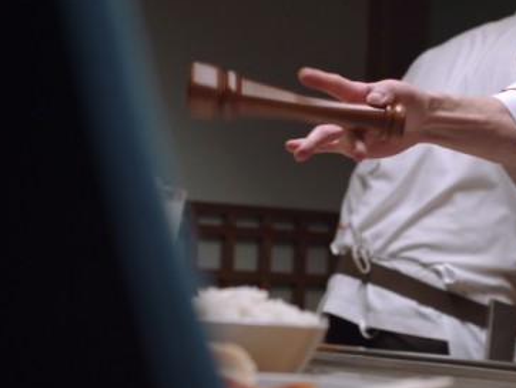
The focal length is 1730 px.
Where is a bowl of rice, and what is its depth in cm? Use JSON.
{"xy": [261, 325], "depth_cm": 148.2}
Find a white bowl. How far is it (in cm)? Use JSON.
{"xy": [270, 343], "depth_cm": 149.6}
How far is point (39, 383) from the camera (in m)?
0.861
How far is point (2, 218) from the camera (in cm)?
85.8
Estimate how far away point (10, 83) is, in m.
0.852
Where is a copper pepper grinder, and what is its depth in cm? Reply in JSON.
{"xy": [281, 104], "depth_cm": 183.2}
